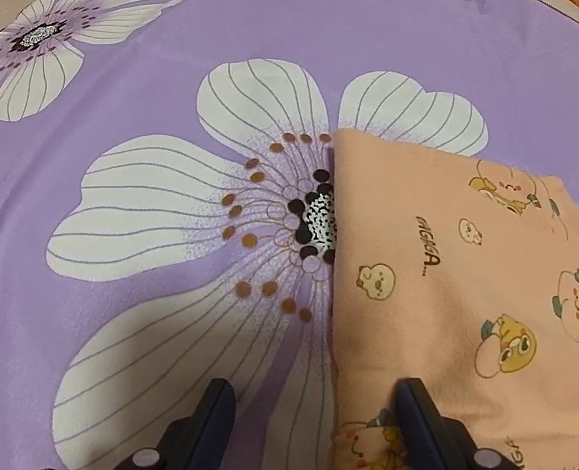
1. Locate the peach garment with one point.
column 485, row 323
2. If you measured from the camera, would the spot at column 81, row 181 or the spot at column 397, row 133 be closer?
The spot at column 81, row 181
